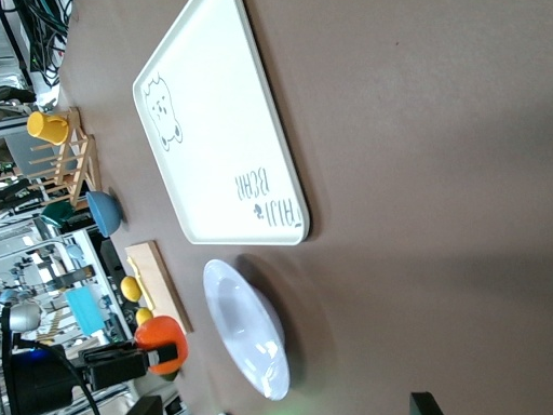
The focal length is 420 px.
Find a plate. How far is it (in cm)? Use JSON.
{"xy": [246, 321], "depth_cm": 63.9}
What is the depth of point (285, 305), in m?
0.54
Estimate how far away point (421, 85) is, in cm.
25.9
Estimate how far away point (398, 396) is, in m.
0.41
